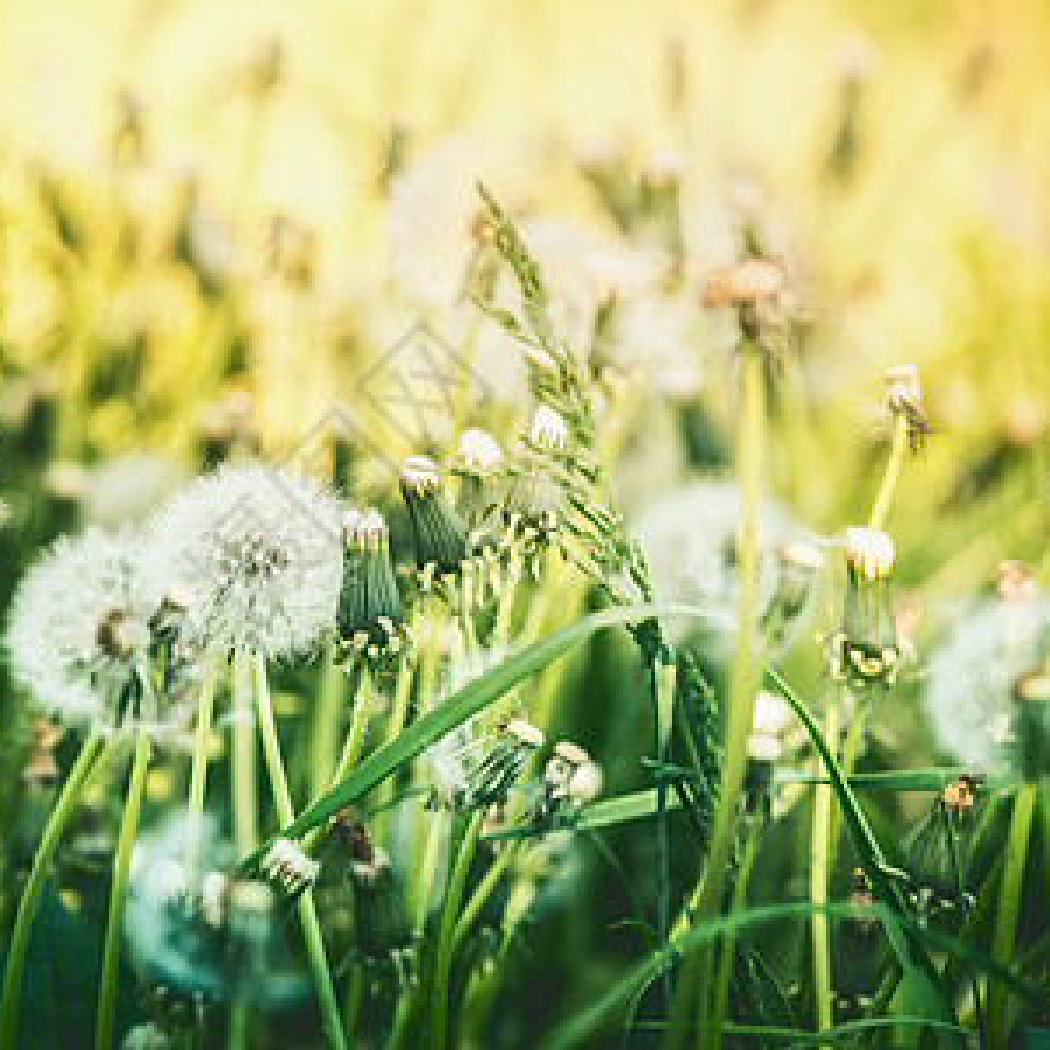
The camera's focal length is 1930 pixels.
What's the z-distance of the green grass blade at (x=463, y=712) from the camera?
34.9 cm
